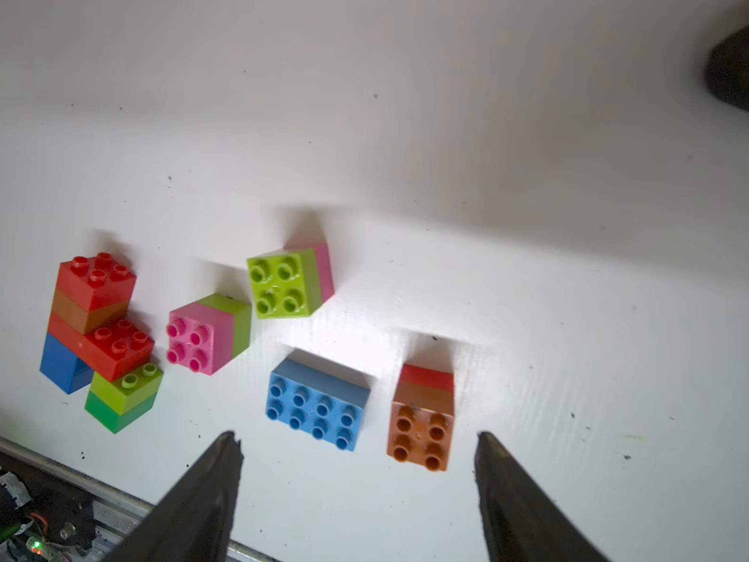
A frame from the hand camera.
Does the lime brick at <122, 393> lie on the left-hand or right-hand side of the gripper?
Left.
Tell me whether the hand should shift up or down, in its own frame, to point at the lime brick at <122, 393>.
Down.
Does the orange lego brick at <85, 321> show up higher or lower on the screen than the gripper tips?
Higher.
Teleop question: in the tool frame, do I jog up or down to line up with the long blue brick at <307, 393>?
Down.
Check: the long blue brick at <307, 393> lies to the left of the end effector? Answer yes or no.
Yes.
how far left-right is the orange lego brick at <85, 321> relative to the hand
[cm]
Left 18.9 cm.
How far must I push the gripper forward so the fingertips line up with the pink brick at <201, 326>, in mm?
90 mm.
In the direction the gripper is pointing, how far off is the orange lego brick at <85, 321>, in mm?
118 mm.
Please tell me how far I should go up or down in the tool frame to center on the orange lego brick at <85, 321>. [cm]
Down 3.5 cm.
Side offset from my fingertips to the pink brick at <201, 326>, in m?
Left 0.092 m.
